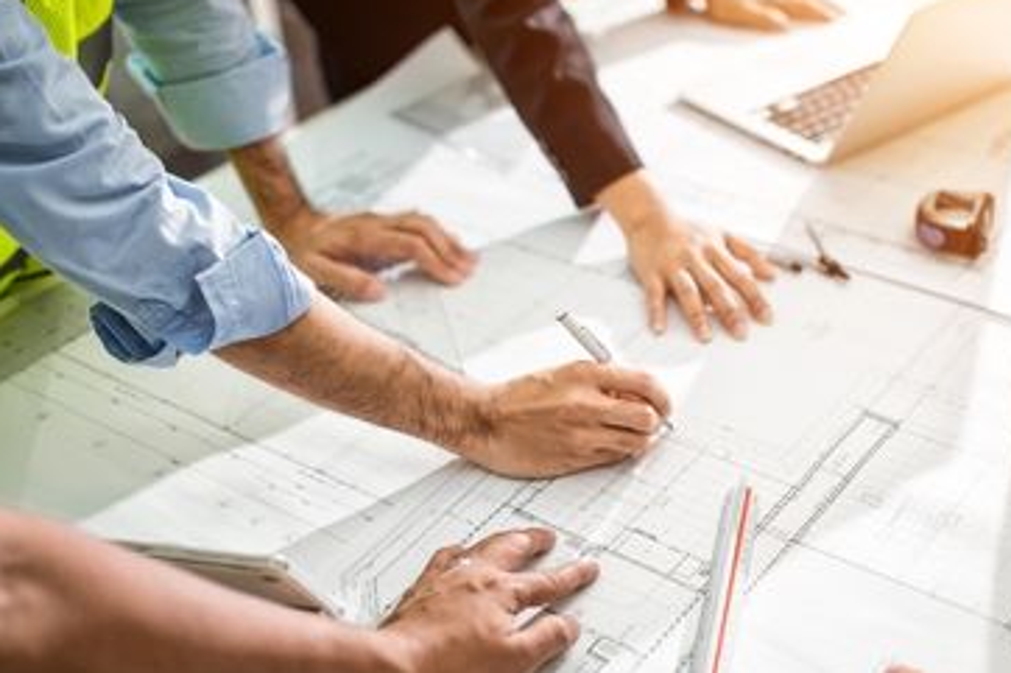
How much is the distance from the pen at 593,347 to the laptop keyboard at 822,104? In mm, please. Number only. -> 429
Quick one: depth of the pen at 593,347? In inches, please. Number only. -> 55
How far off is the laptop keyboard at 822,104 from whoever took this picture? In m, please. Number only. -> 1.69
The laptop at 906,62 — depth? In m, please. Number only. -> 1.55
